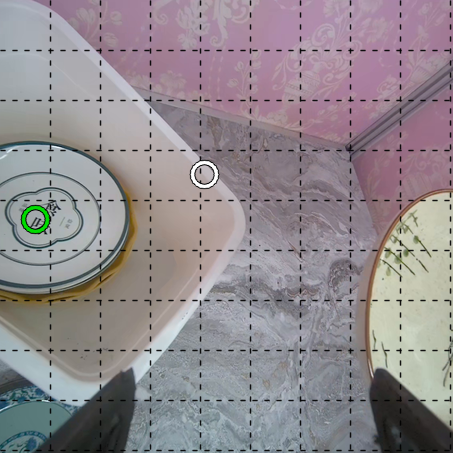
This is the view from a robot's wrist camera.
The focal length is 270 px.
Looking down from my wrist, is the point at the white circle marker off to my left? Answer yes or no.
yes

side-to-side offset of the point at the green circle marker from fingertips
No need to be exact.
26 centimeters left

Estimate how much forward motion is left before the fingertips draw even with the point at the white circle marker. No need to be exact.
24 centimeters

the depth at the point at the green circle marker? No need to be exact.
32 centimeters

